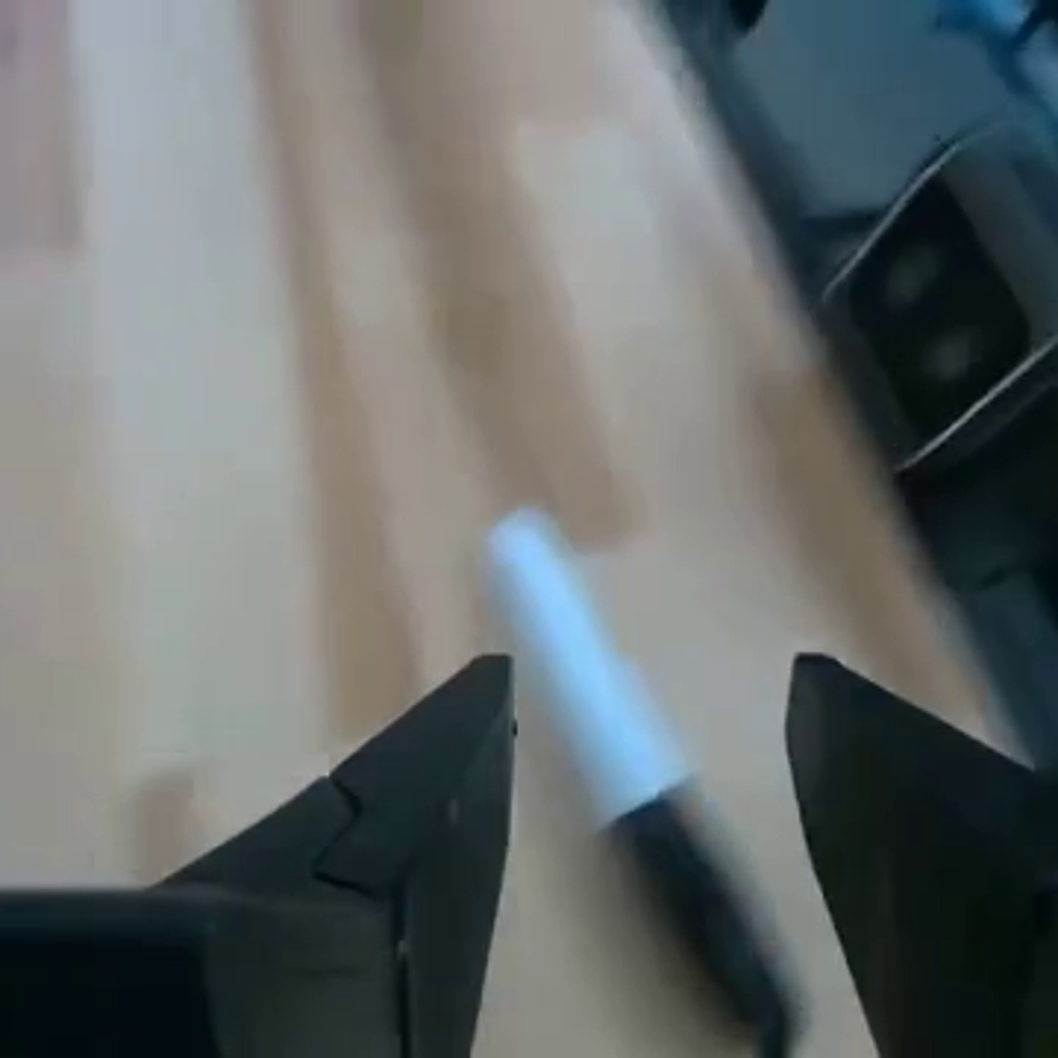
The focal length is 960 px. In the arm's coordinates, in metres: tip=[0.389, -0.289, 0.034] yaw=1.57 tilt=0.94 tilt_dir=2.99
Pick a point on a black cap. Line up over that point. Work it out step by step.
Black cap: pixel (700, 909)
Going straight down, the gripper lands at: (583, 814)
Offset right in the image ~ 0.017 m
Offset up in the image ~ -0.013 m
Image right, in the arm's axes = (cos(yaw), sin(yaw)) = (cos(1.57), sin(1.57)) = (0.001, 1.000)
Image up, in the arm's axes = (-sin(yaw), cos(yaw)) = (-1.000, 0.001)
Move = offset right * image right + offset up * image up = 0.017 * (0.001, 1.000) + (-0.013) * (-1.000, 0.001) = (0.013, 0.017) m
Target = tip + move = (0.389, -0.289) + (0.013, 0.017) = (0.402, -0.272) m
Distance to move = sqrt(0.013**2 + 0.017**2) = 0.021 m
Lined up already (within 0.02 m)? 0.021 >= 0.02, so no
